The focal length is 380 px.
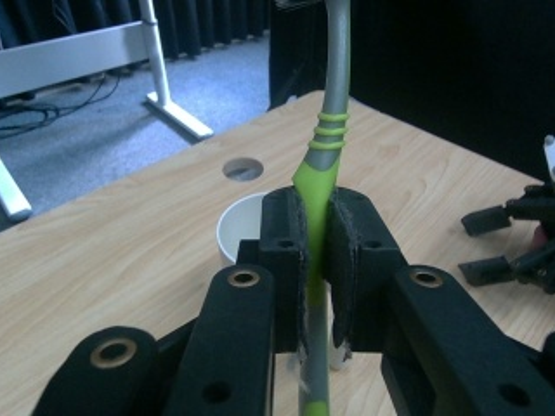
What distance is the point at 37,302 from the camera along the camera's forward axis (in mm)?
316

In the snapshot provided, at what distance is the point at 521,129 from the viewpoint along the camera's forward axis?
1.15 metres

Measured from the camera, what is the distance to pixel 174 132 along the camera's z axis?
1.69m

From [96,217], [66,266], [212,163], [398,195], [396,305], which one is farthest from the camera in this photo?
[212,163]

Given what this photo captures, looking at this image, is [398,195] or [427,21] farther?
[427,21]

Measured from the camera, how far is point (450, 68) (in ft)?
4.05

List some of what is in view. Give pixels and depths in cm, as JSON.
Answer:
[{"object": "toothbrush", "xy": [325, 148], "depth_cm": 9.8}]

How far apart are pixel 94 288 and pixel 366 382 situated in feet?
0.78

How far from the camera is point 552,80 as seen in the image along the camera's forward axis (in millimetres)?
1035

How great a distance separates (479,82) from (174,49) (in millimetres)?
1745

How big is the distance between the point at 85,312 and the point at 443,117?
1324 mm

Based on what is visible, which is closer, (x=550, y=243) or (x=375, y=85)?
(x=550, y=243)

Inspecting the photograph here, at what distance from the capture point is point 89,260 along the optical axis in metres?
0.35

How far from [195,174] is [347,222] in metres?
0.38

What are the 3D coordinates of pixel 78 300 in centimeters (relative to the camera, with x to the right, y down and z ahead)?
(-16.9, 7.9, 31.8)

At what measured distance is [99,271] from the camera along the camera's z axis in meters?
0.34

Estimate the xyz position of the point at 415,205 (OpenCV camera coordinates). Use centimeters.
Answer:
(15.4, -0.3, 42.1)

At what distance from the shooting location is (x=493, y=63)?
3.707ft
